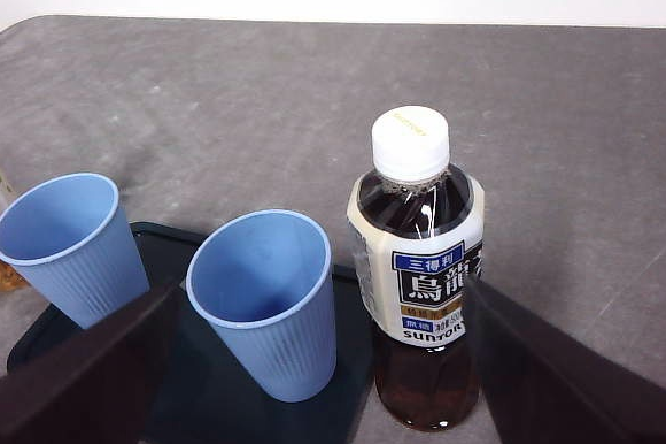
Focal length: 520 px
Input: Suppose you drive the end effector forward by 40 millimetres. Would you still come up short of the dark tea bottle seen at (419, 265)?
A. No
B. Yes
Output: B.
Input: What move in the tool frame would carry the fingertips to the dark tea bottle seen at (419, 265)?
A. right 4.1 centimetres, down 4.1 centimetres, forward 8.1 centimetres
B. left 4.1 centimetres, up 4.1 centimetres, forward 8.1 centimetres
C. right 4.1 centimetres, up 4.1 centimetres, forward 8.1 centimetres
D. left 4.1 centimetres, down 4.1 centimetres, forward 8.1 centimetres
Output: A.
